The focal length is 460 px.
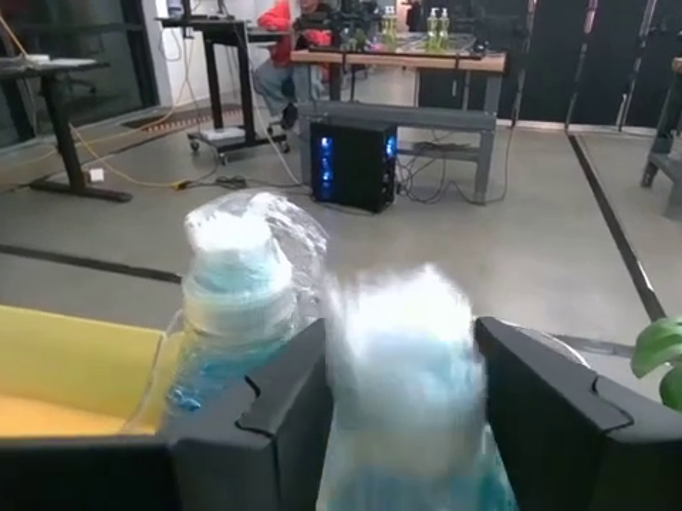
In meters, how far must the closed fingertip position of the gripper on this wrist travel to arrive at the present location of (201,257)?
0.057

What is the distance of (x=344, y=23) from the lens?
291.0 centimetres

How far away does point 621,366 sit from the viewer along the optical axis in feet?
5.012

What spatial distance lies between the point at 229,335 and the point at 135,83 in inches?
212.91

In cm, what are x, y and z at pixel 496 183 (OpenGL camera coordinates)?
(107.6, 49.5, -312.4)

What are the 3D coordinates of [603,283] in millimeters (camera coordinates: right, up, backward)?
(1182, -125, -2005)

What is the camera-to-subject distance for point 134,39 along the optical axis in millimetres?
4654

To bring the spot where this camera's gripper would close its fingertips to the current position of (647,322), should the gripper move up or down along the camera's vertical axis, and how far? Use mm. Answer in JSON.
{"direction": "down", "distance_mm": 248}

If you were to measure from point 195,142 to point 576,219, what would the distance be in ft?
9.034

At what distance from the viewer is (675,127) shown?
2.840 meters

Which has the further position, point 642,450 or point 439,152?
point 439,152

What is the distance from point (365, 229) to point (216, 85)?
6.275 ft

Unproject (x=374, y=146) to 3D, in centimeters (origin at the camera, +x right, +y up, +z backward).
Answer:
(18.7, 59.6, -252.7)

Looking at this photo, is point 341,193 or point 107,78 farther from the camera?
point 107,78

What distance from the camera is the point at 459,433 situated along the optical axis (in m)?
0.088

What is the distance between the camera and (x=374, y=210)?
8.825 feet

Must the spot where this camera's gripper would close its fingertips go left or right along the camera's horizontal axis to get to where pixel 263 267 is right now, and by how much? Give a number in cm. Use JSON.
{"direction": "left", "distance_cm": 3.7}

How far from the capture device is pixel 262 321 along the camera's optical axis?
0.407 feet

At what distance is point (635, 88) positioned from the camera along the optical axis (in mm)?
4062

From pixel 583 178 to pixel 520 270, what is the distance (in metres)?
1.581

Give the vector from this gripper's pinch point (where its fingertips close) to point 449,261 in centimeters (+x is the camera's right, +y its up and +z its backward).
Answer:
(50.3, -1.2, -206.6)

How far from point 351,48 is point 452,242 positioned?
1.295m

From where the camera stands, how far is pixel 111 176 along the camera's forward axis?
3159 mm

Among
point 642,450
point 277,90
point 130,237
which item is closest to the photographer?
point 642,450

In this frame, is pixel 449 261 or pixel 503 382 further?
pixel 449 261

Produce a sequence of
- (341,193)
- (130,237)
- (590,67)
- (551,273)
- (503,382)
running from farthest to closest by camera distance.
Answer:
(590,67)
(341,193)
(130,237)
(551,273)
(503,382)

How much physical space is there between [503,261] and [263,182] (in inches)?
65.07
